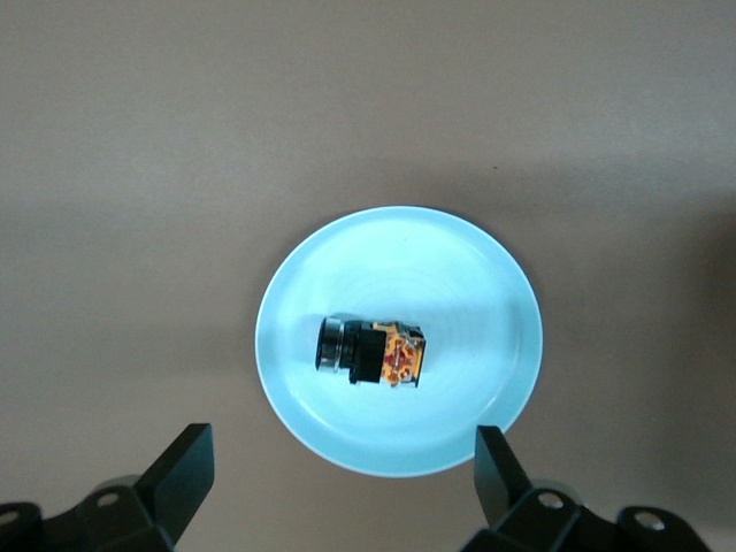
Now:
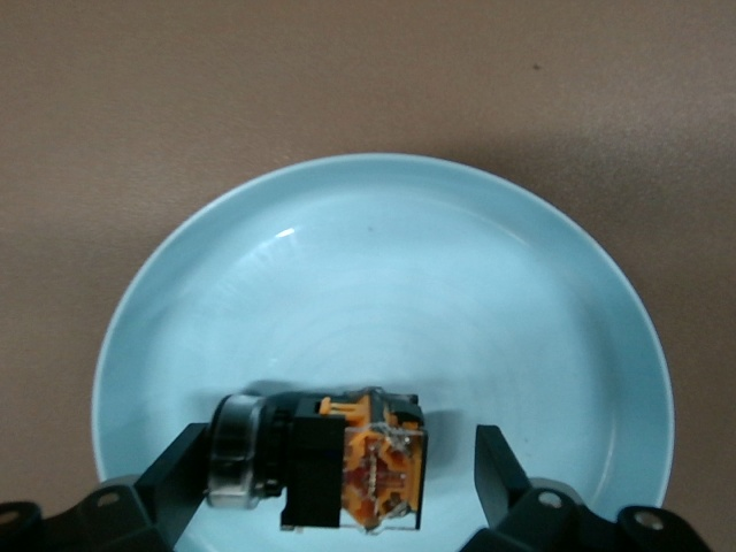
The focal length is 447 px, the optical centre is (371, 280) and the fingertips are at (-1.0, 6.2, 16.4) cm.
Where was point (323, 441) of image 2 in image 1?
[375, 341]
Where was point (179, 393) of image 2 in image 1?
[295, 316]
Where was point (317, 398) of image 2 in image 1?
[371, 322]
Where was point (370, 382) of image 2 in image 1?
[396, 317]
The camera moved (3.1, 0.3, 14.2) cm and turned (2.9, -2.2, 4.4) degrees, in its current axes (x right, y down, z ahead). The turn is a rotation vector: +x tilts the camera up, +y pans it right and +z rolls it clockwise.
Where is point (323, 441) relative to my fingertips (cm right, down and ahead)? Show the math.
In image 1: (375, 341)
Lens distortion: small
Corrected for the turn = (375, 341) rotated by (-2.9, 2.2, -4.4) degrees = (398, 363)
Shift in y = 363 - 441 = -78 px
Pixels from centre = 363 - 280 = 83 px
Depth = (focal length * move down - pixels from centre * move ahead) / shift = (447 * 0.3 - 83 * 14.2) / (-78) = (134.1 - 1178.6) / (-78) = -1044.5 / (-78) = 13.4 cm
Right of the camera = (x - centre x) * depth / focal length = (323 - 371) * 13.4 / 447 = -1.4 cm
Down from the camera = (y - centre y) * depth / focal length = (441 - 280) * 13.4 / 447 = 4.8 cm
From the fingertips = (right, down, depth) - fingertips = (-1.4, 4.8, 13.4) - (-1.0, 6.2, 16.4) = (-0.4, -1.4, -3.0) cm
Between the fingers? maybe
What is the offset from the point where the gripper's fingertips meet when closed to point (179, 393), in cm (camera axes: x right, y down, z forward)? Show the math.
In image 1: (295, 316)
Lens distortion: small
Corrected for the turn = (295, 316) rotated by (-2.9, 2.2, -4.4) degrees = (316, 344)
Shift in x = 316 - 179 = 137 px
Pixels from centre = 316 - 371 = -55 px
Depth = (focal length * move right - pixels from centre * move ahead) / shift = (447 * 3.1 - (-55) * 14.2) / 137 = (1385.7 - (-781)) / 137 = 2166.7 / 137 = 15.8 cm
Right of the camera = (x - centre x) * depth / focal length = (179 - 371) * 15.8 / 447 = -6.8 cm
Down from the camera = (y - centre y) * depth / focal length = (393 - 280) * 15.8 / 447 = 4.0 cm
From the fingertips = (right, down, depth) - fingertips = (-6.8, 4.0, 15.8) - (-1.0, 6.2, 16.4) = (-5.8, -2.2, -0.6) cm
Between the fingers? no
